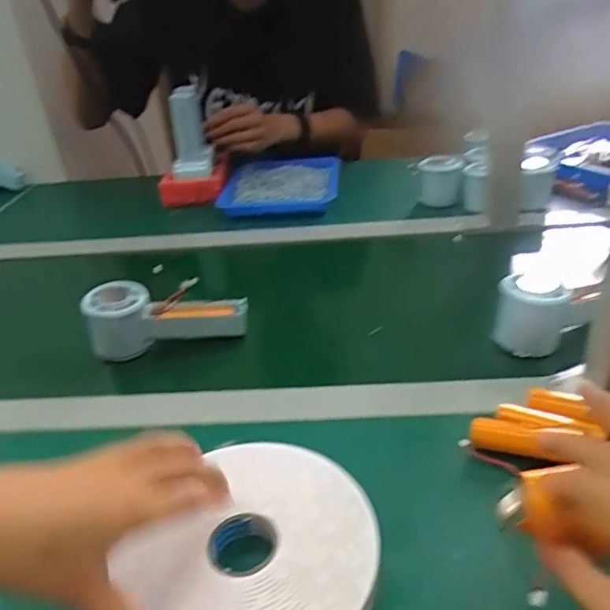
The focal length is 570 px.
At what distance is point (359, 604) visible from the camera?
307 millimetres

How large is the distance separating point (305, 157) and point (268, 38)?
0.819 ft

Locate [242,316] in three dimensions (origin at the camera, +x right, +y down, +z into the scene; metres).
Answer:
(-0.062, 0.011, 0.562)

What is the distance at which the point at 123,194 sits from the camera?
0.962 metres

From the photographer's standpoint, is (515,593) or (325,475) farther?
(325,475)

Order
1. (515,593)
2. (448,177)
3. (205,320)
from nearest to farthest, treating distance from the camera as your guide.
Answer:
(515,593) → (205,320) → (448,177)

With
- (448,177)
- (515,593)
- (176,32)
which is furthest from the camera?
(176,32)

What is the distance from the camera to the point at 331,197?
820 mm

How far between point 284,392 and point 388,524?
0.157 m

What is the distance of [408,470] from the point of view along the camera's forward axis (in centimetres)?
41.0

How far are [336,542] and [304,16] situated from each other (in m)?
0.958

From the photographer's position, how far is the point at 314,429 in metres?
0.447

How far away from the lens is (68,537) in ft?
0.868

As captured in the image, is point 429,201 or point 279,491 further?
point 429,201

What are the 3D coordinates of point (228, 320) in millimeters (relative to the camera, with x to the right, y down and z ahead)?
(-75, 15, 562)

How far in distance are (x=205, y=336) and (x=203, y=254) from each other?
9.55 inches

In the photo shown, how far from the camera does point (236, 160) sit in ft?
3.153

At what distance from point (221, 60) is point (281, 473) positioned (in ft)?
3.048

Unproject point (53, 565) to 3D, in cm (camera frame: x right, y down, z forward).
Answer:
(-11.5, 12.0, 26.2)

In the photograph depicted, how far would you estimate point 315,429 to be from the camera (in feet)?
1.467

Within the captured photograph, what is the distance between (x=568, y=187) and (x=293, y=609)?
67.6 centimetres

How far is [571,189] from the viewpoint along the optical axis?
77.5 centimetres

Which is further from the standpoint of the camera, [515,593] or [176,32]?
[176,32]
